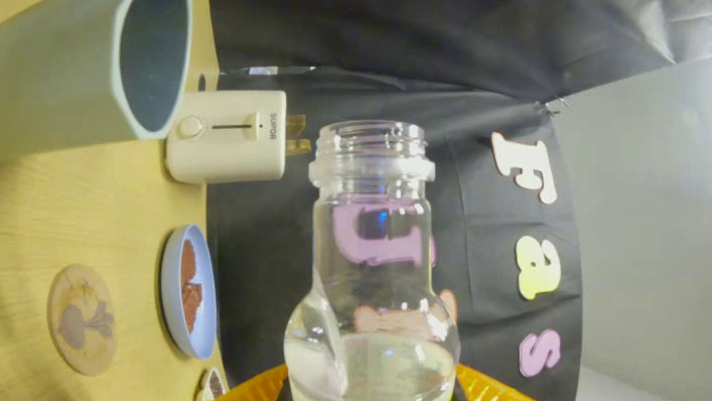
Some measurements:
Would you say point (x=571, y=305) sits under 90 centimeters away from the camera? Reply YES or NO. NO
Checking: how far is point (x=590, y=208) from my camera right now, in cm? 147.0
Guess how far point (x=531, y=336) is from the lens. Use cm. 104.8
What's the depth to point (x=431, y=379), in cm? 8.8
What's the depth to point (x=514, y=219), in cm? 119.2
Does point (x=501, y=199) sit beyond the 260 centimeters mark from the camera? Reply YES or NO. NO
